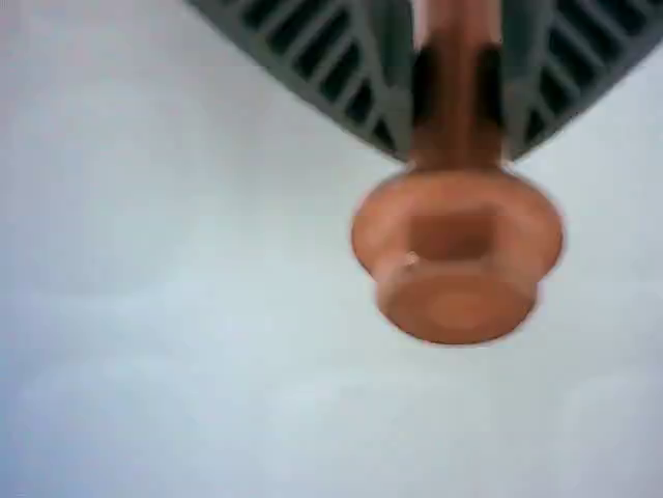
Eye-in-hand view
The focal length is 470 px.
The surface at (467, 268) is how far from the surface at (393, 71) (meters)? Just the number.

0.031

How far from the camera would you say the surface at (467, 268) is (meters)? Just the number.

0.069

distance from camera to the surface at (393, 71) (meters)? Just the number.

0.071

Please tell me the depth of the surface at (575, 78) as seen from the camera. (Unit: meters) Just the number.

0.069

